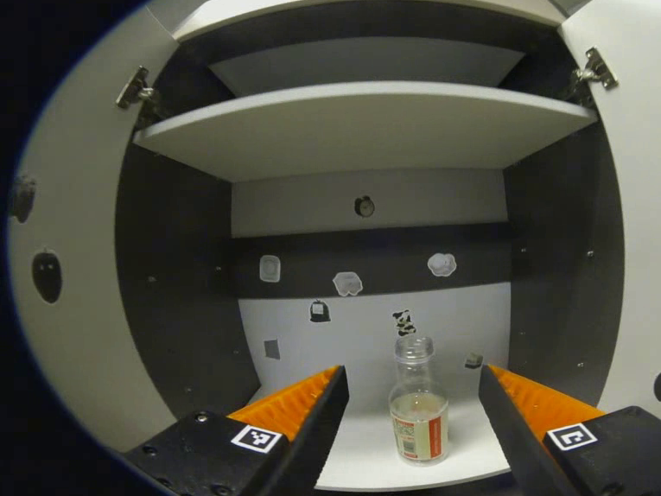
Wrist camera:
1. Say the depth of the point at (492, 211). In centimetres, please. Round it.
About 39 cm.
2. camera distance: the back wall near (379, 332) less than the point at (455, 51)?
No.
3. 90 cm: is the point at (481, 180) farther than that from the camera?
No.
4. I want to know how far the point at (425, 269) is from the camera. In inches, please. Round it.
About 16 in.
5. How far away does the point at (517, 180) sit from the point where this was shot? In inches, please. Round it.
About 13 in.
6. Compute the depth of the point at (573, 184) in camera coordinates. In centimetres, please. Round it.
About 21 cm.
